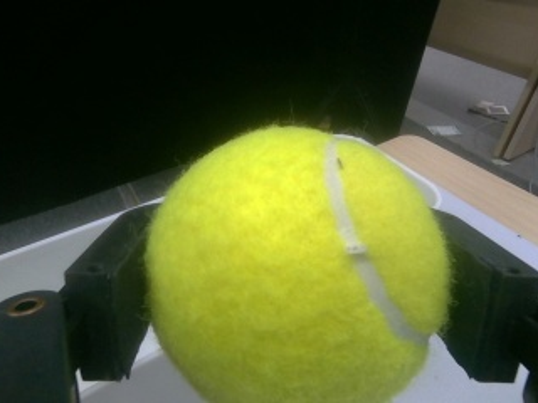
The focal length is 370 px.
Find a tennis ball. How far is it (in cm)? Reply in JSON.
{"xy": [298, 257], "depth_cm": 6.1}
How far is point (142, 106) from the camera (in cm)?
104.3
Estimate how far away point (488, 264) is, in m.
0.071
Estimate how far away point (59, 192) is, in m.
1.083
